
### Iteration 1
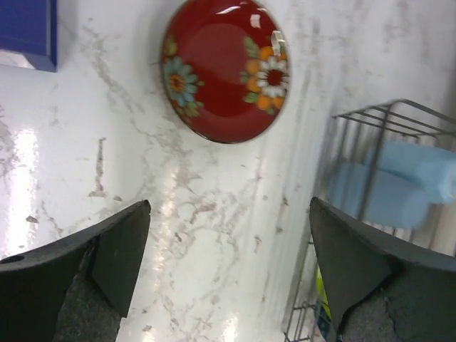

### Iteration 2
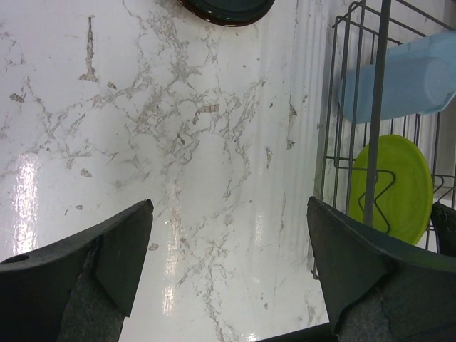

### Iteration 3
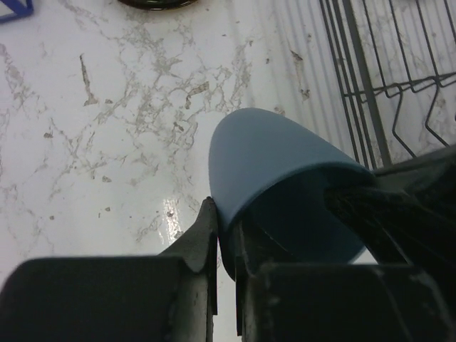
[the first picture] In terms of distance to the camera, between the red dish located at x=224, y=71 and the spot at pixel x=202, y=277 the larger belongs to the spot at pixel x=202, y=277.
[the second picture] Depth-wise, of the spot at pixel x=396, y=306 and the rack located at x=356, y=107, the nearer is the spot at pixel x=396, y=306.
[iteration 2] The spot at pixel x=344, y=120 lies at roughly 0.420 m from the camera.
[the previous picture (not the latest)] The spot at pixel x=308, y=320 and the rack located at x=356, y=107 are 0.315 m apart.
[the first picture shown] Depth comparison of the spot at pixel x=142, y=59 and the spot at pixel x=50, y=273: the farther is the spot at pixel x=142, y=59.
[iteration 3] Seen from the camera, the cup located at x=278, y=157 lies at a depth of 0.125 m.
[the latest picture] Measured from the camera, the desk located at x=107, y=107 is 0.321 m away.
